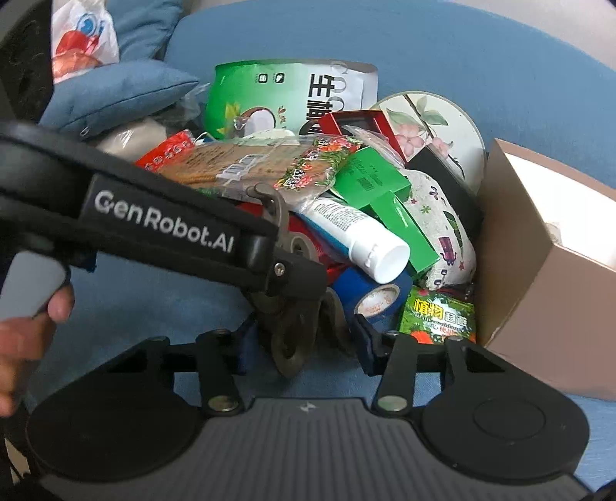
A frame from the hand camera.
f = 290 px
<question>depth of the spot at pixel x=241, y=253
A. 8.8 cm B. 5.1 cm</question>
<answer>A.</answer>
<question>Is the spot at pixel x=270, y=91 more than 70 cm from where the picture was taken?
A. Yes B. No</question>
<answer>B.</answer>
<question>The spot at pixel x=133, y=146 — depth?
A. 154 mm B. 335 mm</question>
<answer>B.</answer>
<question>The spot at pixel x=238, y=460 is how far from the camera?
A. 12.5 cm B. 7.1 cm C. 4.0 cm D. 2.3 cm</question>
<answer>C.</answer>
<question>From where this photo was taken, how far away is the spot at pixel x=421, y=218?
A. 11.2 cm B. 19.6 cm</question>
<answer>B.</answer>
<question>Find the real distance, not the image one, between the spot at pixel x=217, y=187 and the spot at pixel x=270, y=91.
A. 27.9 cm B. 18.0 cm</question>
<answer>A.</answer>
